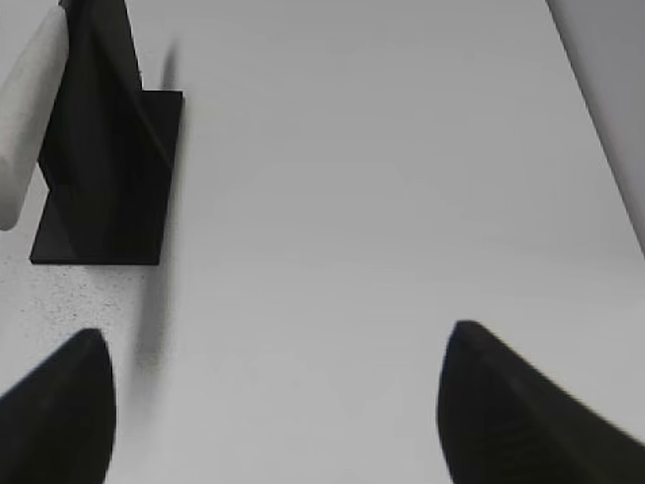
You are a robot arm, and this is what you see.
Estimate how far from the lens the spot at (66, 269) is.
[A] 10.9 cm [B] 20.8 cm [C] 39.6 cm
C
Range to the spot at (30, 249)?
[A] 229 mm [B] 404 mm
B
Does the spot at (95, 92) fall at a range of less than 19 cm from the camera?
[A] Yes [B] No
B
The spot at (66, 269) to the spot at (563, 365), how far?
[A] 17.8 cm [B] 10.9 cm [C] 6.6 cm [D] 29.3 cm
D
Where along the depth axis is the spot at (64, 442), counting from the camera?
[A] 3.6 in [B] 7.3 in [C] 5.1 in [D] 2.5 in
A
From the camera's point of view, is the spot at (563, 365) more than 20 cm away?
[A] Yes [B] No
A
